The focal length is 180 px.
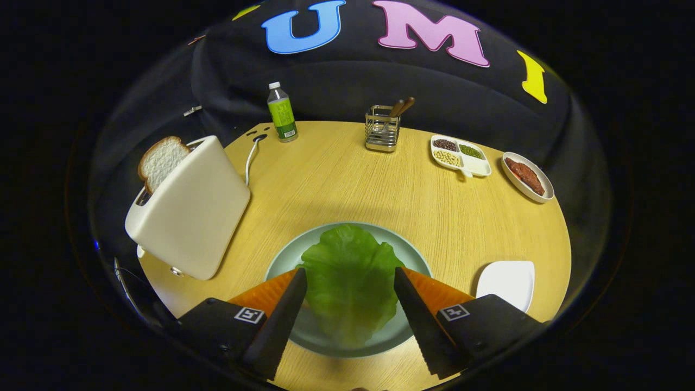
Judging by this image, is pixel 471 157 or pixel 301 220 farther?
pixel 471 157

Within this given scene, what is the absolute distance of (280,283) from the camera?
0.378 feet

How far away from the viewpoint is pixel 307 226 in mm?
280

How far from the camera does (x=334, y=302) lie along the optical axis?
13.8 cm

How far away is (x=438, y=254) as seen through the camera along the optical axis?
0.231 metres

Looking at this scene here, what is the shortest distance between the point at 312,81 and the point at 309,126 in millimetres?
208

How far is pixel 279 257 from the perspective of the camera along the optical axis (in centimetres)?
19.7

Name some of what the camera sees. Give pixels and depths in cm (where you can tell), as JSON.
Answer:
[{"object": "small white square tray", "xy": [506, 282]}, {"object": "cream toaster", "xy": [190, 217]}, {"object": "green lettuce leaf", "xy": [347, 255]}, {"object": "wire utensil holder", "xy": [381, 130]}, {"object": "green-labelled bottle", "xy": [282, 112], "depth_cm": 40.8}, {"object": "pale green plate", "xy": [282, 260], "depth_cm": 19.9}]

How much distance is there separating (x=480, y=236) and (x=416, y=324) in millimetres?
240

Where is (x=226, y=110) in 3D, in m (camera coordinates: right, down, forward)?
(-0.644, -0.541, 0.615)

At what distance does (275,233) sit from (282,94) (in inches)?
16.57

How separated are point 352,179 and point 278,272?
243 millimetres

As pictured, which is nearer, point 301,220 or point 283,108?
point 301,220

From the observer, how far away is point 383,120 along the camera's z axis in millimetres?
353

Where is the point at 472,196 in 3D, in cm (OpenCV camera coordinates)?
(24.4, -1.5, 30.5)

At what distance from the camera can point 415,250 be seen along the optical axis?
0.207 m

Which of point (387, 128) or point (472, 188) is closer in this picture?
point (472, 188)

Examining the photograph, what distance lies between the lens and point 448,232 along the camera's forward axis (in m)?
0.255
